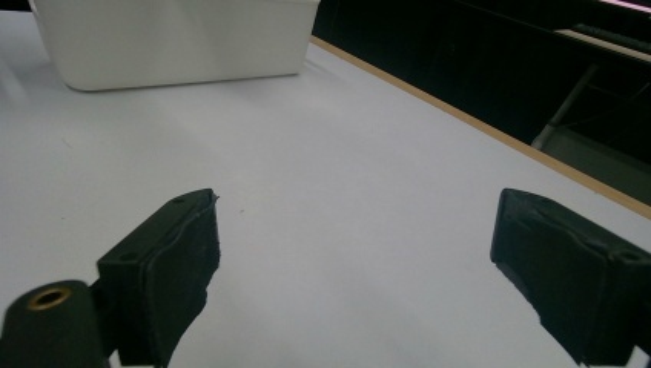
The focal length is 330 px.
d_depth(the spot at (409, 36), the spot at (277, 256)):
1.289 m
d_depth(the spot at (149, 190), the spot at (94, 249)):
0.043 m
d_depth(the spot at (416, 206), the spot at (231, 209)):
0.049 m
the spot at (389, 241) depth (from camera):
0.235 m
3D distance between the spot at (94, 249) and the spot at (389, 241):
0.179 m
